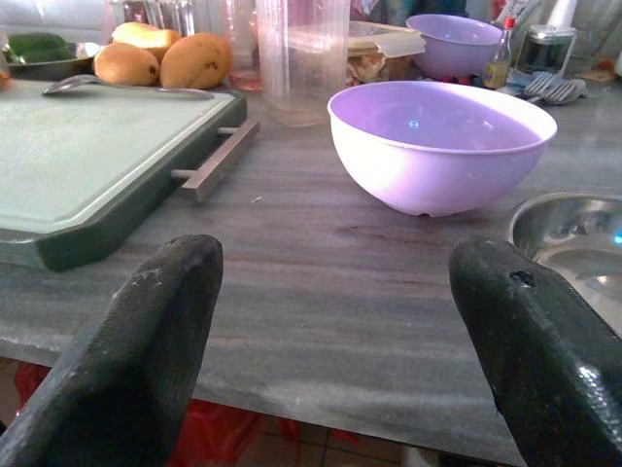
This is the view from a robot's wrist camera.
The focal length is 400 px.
Q: The surface at (220,342) — depth (inches)? Digits only.
A: 6.8
Q: The surface at (160,49) — depth (inches)? Digits only.
A: 19.5
Q: The surface at (525,165) — depth (inches)? Digits only.
A: 8.3
Q: The surface at (194,149) — depth (inches)? Digits only.
A: 12.3
Q: The surface at (75,312) — depth (inches)? Digits only.
A: 7.4
